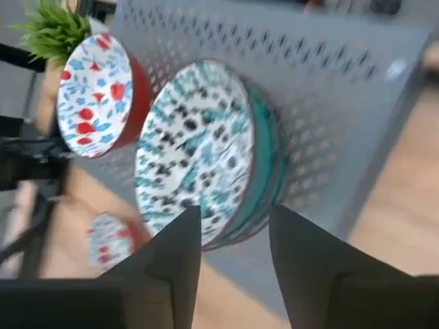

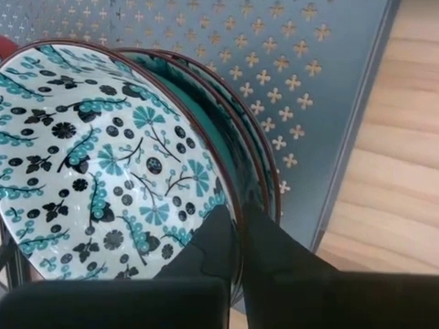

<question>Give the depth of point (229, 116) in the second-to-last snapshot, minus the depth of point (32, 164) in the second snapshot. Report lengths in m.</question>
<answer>0.06 metres</answer>
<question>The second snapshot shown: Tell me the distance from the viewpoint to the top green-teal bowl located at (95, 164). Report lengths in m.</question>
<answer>roughly 0.17 metres</answer>
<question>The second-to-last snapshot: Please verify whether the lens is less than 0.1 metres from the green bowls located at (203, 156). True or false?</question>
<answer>false</answer>
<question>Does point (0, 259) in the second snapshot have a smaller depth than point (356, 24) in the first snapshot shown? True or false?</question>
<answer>false</answer>
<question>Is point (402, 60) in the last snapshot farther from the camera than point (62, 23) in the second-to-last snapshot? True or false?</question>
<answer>false</answer>
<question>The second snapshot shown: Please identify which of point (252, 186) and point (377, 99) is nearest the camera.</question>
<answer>point (252, 186)</answer>
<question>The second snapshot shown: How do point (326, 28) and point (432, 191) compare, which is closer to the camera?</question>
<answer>point (326, 28)</answer>
